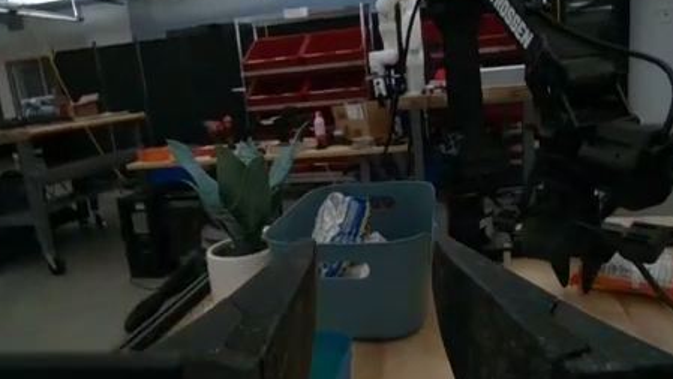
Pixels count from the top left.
What is the distance between the camera and the workbench located at (21, 146)? I need it in centimetres. Just the number.
346
Which one is less deep in the scene, the spot at pixel (93, 240) or the spot at pixel (363, 131)?
spot at pixel (363, 131)
Distance from camera to the spot at pixel (616, 137): does it exceed 62cm? Yes or no?
no
Between the spot at pixel (525, 20) and the workbench located at (21, 146), what's the distance? I need it in centimetres. Just the number.
382
am i right that the spot at pixel (525, 20) is further from camera than the spot at pixel (99, 315)
Yes or no?
no
Of the two, the spot at pixel (167, 165) and the spot at pixel (186, 345), which is closest to the camera?
spot at pixel (186, 345)
how far apart the spot at pixel (616, 137) and the spot at pixel (99, 315)
I need it in centimetres. Just the number.
300
